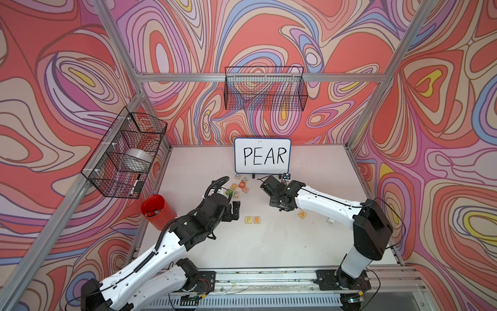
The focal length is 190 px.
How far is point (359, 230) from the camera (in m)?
0.44
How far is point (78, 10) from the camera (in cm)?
62.0
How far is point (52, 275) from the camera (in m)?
0.53
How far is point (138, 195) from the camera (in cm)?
68.4
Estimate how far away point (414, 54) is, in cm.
77.8
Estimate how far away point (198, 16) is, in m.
0.75
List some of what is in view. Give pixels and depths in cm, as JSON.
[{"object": "red plastic cup", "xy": [153, 206], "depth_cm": 81.8}, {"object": "aluminium base rail", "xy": [294, 290], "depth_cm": 73.8}, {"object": "white tape roll", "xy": [135, 159], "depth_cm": 70.7}]
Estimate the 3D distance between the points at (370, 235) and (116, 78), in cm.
105.3
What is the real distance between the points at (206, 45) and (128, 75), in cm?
38.6
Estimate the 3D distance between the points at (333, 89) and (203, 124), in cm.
74.8
